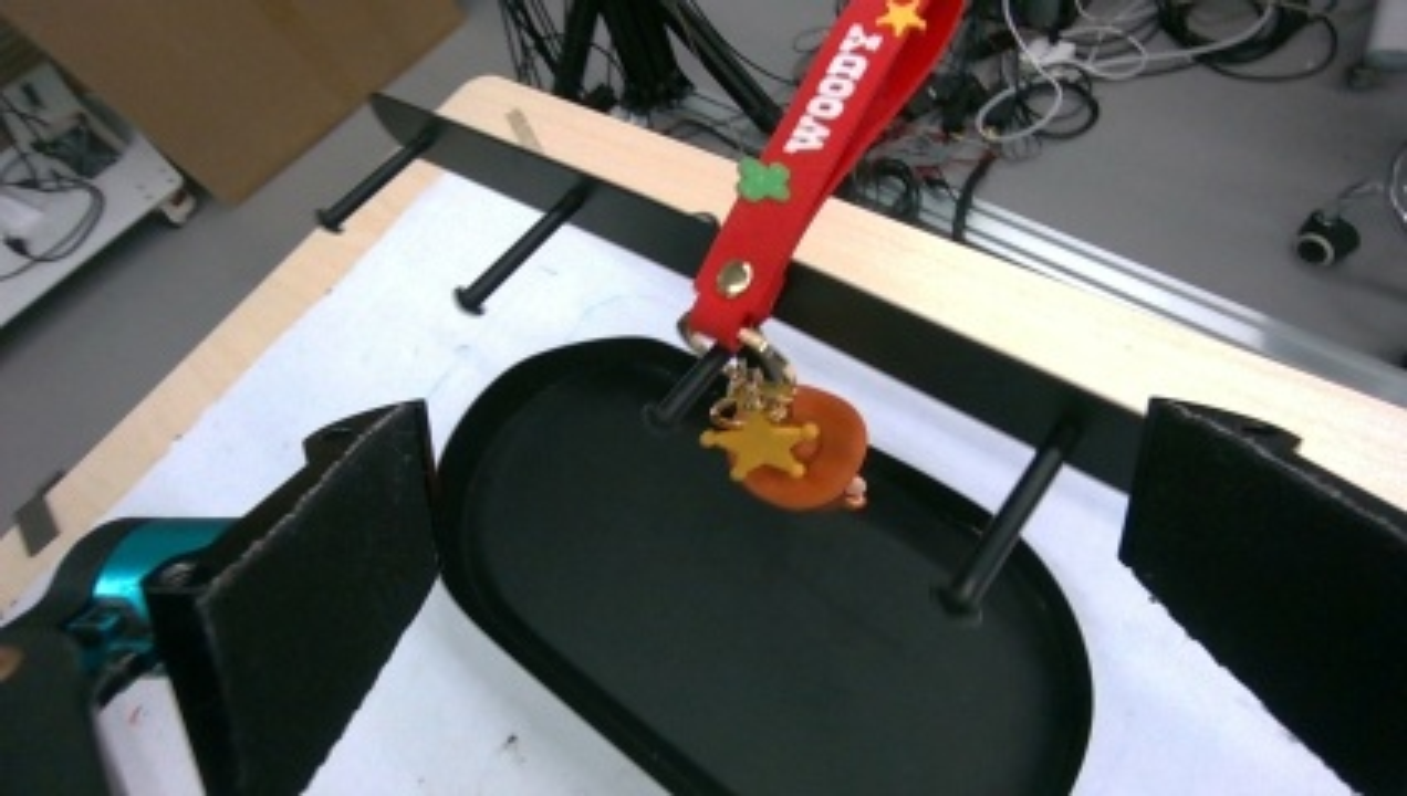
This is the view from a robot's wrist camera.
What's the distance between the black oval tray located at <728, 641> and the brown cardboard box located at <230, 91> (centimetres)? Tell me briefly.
Close to 176.0 cm.

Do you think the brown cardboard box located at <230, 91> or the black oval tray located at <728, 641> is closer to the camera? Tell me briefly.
That's the black oval tray.

